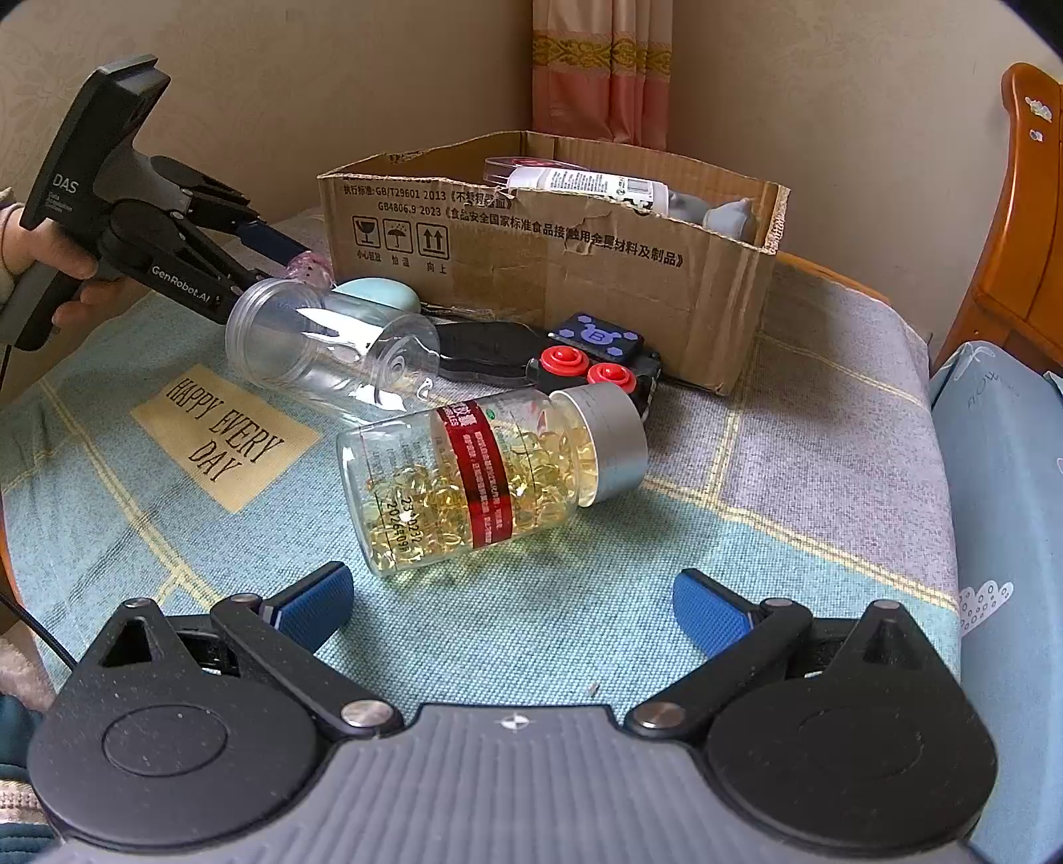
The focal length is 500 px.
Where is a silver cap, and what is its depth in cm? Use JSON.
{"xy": [616, 443], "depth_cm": 14.9}
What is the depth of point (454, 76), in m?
0.573
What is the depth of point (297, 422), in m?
0.206
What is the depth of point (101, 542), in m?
0.150
